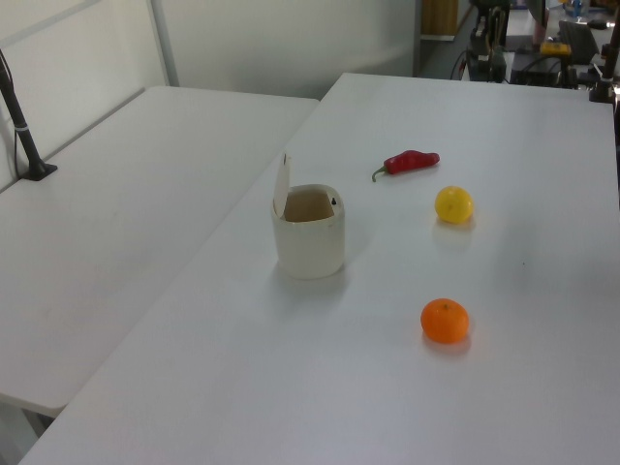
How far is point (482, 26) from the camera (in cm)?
100.7
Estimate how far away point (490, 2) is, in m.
0.988
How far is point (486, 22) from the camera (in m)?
1.005
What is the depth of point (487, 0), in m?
0.987
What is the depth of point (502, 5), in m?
0.991
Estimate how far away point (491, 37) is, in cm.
104.0
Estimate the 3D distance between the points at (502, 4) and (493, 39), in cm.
6.6
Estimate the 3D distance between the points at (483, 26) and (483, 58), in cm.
7.9
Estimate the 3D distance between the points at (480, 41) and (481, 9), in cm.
5.2
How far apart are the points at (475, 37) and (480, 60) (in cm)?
7.7
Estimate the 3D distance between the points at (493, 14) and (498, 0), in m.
0.034
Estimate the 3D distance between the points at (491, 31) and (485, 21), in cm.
3.5
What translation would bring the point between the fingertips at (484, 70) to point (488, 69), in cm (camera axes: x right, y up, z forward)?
0.3, -0.2, -1.3
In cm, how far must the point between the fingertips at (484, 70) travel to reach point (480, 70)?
1.5
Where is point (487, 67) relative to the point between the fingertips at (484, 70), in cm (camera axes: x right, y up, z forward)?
0.1, 0.1, -1.5
